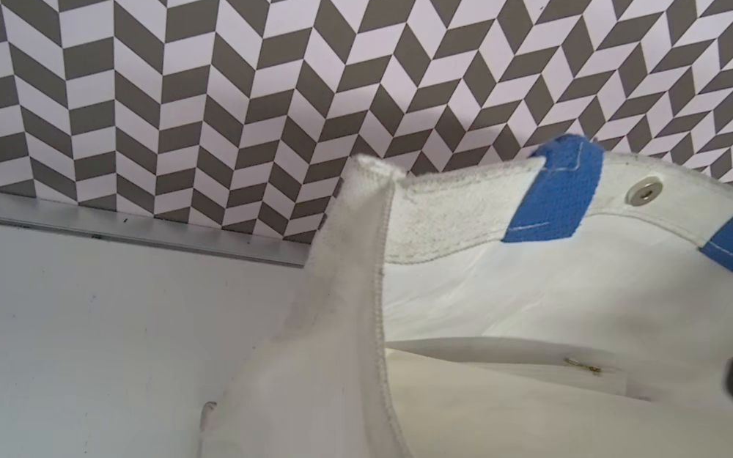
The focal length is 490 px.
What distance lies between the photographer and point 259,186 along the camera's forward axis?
380 mm

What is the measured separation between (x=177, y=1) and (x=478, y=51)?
0.592 ft

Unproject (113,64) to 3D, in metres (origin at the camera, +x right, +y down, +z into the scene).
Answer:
(-0.149, -0.089, 0.297)

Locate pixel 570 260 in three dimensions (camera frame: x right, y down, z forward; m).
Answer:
(0.100, 0.015, 0.240)

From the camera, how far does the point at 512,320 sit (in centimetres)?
26.2

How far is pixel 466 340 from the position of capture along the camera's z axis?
0.859ft

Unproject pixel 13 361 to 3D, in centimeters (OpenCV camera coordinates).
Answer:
(-20.9, 7.5, 28.8)

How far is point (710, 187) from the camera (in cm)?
23.0

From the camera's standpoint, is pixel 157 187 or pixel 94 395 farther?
pixel 157 187

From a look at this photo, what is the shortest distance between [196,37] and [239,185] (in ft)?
0.366

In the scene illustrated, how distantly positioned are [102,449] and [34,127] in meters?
0.195

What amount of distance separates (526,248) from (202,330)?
238 millimetres

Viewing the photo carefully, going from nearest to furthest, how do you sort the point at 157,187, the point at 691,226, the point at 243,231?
the point at 691,226 → the point at 157,187 → the point at 243,231

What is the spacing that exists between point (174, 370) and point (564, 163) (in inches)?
10.49

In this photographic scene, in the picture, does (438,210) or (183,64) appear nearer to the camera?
(438,210)

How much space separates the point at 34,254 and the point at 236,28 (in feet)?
0.654

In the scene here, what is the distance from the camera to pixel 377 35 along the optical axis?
0.993 ft

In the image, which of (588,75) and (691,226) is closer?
(691,226)

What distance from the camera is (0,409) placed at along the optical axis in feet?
0.890

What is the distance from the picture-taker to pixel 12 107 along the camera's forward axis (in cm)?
31.0

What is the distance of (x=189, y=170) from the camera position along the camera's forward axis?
0.358 m

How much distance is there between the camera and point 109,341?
316 mm

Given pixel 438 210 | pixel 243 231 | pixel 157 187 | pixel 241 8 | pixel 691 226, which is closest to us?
pixel 438 210
